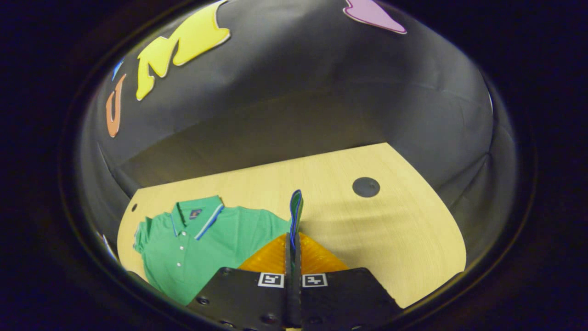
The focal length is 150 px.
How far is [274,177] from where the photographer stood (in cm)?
34.8

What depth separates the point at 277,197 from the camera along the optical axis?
0.955ft

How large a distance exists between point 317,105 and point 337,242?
28.5 cm

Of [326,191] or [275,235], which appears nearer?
[275,235]

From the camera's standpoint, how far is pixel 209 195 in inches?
13.09

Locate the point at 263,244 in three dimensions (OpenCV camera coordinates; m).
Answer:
(-0.050, 0.138, 0.206)

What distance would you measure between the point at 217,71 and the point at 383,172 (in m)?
0.42

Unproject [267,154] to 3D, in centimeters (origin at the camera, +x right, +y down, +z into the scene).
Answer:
(-7.0, -4.4, 37.0)

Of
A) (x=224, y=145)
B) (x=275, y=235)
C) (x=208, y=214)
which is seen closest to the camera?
(x=275, y=235)

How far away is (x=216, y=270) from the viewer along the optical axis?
0.511 ft

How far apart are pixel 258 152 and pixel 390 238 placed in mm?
352

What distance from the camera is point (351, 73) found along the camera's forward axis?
21.5 cm

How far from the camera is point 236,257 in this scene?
18.1 centimetres

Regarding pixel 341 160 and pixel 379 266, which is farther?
pixel 341 160

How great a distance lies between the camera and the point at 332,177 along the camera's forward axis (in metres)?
0.31

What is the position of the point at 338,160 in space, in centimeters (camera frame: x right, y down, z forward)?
(11.0, -2.6, 35.7)

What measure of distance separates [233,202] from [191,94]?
0.28m

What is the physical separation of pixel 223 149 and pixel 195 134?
0.291ft

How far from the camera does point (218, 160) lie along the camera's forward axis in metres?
0.36

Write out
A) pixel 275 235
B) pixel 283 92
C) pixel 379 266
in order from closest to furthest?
pixel 379 266, pixel 275 235, pixel 283 92

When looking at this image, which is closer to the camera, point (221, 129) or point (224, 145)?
point (221, 129)

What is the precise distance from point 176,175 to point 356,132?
0.58 m

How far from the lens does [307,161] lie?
37.9 cm
